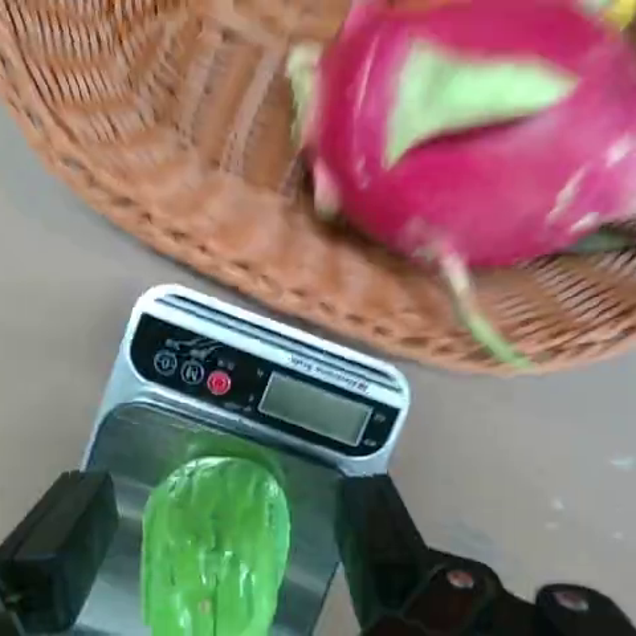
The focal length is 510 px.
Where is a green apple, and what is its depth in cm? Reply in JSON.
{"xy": [215, 541], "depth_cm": 19.3}
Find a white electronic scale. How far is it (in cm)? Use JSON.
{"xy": [232, 439], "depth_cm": 26.0}
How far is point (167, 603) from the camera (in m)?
0.187
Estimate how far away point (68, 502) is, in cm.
11.6
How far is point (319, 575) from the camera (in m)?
0.270
